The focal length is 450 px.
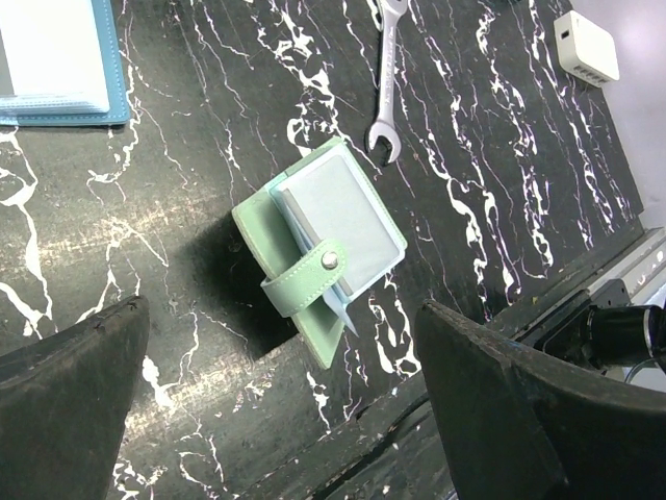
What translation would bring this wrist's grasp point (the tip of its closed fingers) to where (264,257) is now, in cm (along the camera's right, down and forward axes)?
(-1.8, -1.5, 8.7)

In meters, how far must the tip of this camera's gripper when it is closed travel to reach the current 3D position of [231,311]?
0.139

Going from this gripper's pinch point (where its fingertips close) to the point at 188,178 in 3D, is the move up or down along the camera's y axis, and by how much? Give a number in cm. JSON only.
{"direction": "up", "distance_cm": 6.4}

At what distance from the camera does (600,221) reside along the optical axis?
590 millimetres

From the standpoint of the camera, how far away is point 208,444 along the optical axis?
25.5 centimetres

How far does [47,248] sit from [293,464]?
0.648 ft

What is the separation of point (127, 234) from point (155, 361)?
0.074m

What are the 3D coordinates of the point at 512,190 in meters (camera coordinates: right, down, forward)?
(0.184, -0.062, 0.486)

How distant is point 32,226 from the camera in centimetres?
21.9

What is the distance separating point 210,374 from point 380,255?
0.142m

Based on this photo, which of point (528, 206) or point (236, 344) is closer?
point (236, 344)

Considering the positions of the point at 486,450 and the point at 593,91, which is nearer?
the point at 486,450

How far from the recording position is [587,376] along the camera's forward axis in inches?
3.55

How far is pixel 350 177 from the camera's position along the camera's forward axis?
0.319m

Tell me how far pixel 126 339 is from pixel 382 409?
25.2 centimetres

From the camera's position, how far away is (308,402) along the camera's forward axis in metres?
0.299

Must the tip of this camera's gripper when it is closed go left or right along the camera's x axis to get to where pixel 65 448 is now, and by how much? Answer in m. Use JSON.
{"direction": "left", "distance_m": 0.039}

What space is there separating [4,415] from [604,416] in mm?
92

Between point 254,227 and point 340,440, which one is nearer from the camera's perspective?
point 254,227

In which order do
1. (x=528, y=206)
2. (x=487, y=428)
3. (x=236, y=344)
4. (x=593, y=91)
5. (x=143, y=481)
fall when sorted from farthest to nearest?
1. (x=593, y=91)
2. (x=528, y=206)
3. (x=236, y=344)
4. (x=143, y=481)
5. (x=487, y=428)

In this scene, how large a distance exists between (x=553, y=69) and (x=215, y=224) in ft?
1.666

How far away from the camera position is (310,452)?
295 millimetres

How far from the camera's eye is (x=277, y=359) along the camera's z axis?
291 millimetres

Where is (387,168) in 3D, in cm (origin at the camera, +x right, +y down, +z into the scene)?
(4.4, -6.8, 38.2)

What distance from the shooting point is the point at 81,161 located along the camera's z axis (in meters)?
0.239

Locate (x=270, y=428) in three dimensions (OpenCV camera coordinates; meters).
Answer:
(-0.040, 0.113, 0.280)

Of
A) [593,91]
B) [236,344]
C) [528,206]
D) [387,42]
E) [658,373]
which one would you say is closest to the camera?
[236,344]
